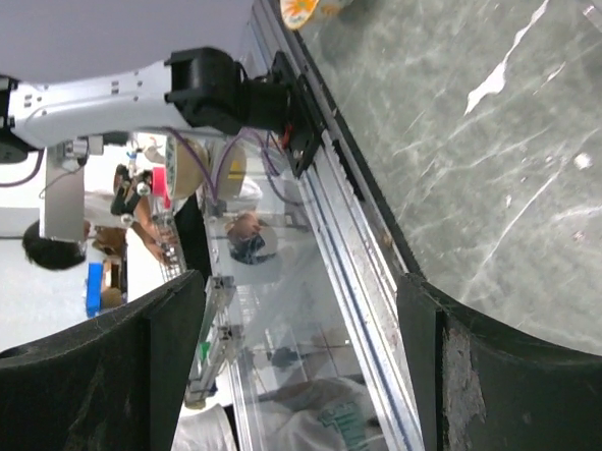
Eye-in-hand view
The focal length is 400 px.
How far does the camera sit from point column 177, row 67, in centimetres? 45.8 centimetres.
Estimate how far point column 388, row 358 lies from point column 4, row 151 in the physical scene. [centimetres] 50.2 centimetres.
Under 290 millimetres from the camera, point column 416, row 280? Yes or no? Yes.
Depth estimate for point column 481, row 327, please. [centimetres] 8.8 centimetres.
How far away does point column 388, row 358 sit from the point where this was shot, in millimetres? 336 millimetres.
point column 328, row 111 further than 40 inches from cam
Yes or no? No.
